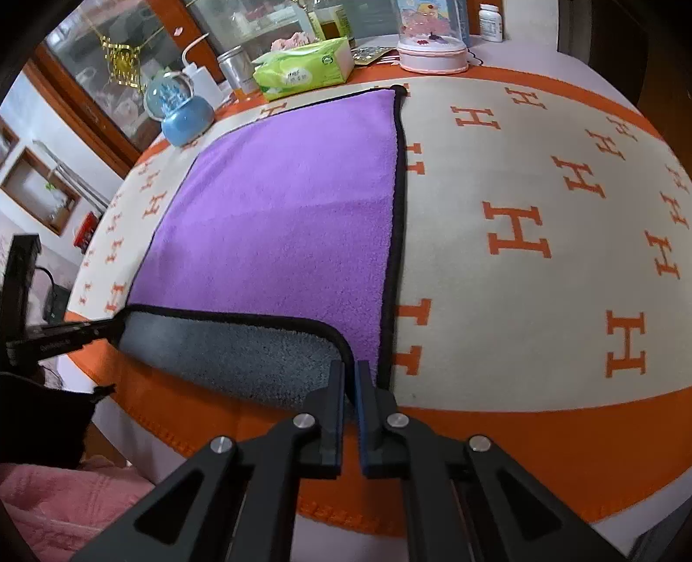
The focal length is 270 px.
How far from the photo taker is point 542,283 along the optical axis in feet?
0.447

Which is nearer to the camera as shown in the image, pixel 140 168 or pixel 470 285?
pixel 470 285

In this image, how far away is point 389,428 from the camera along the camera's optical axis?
68 millimetres

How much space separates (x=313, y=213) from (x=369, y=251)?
2.32 inches

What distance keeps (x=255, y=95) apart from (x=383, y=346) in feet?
1.591

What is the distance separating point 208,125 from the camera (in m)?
0.376

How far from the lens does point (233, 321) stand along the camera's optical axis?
16.7 cm

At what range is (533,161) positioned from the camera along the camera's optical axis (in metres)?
0.177

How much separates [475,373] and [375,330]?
6.2 cm

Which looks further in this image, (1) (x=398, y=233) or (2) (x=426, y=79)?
(2) (x=426, y=79)

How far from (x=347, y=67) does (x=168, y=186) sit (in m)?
0.326

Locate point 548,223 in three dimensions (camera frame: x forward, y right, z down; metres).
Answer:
(0.151, 0.147, -0.045)

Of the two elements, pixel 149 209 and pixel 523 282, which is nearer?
pixel 523 282

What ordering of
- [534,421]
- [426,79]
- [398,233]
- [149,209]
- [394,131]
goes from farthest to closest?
[149,209] > [426,79] > [394,131] > [398,233] > [534,421]

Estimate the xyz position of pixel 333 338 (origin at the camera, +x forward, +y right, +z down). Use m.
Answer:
(0.136, -0.007, 0.029)

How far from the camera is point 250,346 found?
151 millimetres

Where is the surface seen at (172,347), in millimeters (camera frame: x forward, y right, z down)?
(172, -136, 50)

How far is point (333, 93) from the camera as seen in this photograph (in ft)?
0.998

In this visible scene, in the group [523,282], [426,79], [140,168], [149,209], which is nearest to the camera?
[523,282]

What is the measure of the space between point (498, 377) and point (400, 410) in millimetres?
57

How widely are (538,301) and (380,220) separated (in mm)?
119

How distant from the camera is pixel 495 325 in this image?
5.35 inches

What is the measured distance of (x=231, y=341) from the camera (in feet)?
0.517
